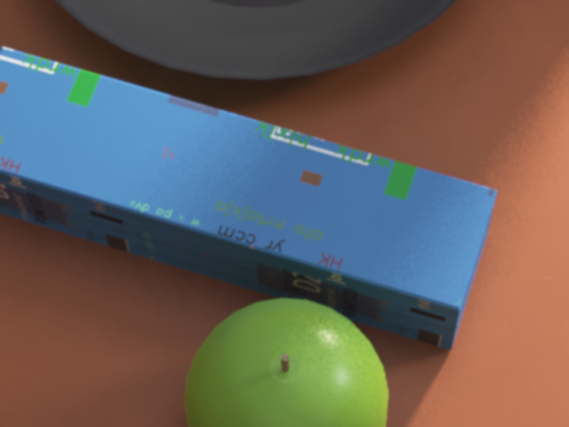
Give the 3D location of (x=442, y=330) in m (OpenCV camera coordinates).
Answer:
(0.055, 0.040, 0.617)

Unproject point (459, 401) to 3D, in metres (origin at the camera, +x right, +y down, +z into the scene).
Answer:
(0.061, 0.066, 0.625)

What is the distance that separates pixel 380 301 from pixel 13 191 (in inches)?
5.34

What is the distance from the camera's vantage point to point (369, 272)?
1.975 ft

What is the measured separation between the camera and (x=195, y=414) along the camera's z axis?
577mm

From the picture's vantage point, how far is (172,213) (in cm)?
61.2

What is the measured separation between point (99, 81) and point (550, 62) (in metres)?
0.174

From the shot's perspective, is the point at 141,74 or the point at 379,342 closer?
the point at 379,342

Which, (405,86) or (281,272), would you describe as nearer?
(281,272)

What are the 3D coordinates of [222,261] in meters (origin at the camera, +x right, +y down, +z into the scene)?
(-0.022, 0.017, 0.627)

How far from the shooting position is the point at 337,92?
676mm

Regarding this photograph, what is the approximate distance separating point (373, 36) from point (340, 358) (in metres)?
0.145

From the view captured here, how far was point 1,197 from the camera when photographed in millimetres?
642

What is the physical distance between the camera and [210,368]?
574mm

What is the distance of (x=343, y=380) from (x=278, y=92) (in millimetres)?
149

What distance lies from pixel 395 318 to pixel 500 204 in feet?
0.218

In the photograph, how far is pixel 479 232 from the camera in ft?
1.994

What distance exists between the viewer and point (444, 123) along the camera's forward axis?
2.200 ft

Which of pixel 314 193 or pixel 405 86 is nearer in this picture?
pixel 314 193

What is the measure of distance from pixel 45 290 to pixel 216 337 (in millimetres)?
91

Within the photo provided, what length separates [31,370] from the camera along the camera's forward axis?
24.86 inches
